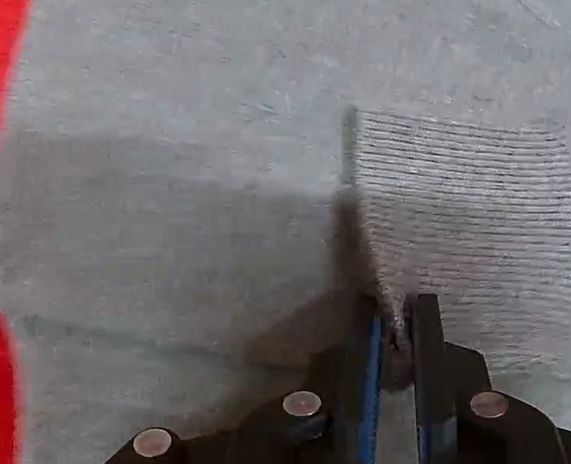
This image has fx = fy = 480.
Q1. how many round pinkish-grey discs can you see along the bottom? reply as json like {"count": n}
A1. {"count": 3}

Q2. what depth is the grey garment at (254, 56) at
Round it. Spell it out.
A2. Fourteen centimetres.

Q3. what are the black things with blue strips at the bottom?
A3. they're the jaws of a gripper.

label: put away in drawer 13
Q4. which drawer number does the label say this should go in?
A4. drawer 13

Q5. camera to the ribbed cuff at (471, 215) distance pls
Round it. Spell it out.
A5. Fourteen centimetres.

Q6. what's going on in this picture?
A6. a black gripper is pinching the edge of a ribbed grey piece of fabric lying on a plain grey cloth surface, with a bit of red at the left edge.

